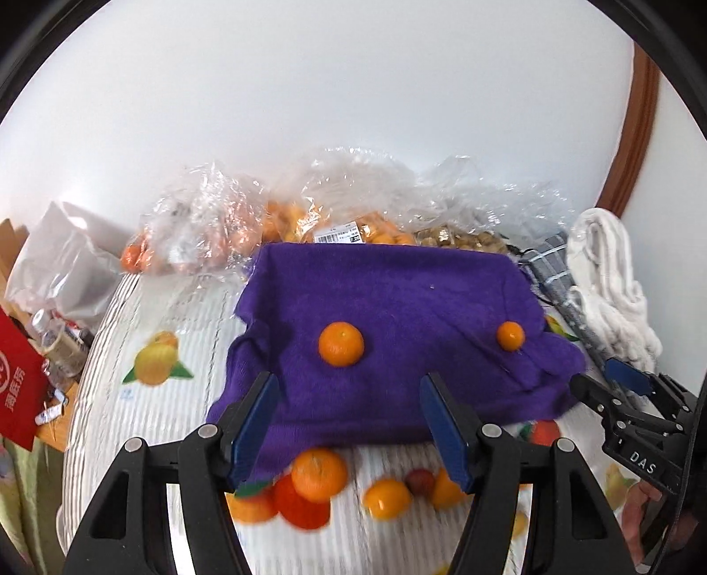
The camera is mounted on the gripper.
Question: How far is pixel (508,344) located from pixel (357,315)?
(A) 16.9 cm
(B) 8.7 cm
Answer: (A) 16.9 cm

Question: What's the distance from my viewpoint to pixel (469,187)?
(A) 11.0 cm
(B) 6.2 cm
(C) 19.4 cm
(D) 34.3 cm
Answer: (D) 34.3 cm

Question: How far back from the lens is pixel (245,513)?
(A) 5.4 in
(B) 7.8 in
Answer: (A) 5.4 in

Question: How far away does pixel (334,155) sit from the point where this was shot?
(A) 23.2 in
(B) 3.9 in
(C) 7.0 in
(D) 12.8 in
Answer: (D) 12.8 in

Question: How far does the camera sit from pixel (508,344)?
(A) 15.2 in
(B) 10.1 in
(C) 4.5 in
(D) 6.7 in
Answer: (B) 10.1 in

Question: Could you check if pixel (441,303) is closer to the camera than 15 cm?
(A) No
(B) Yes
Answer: (A) No

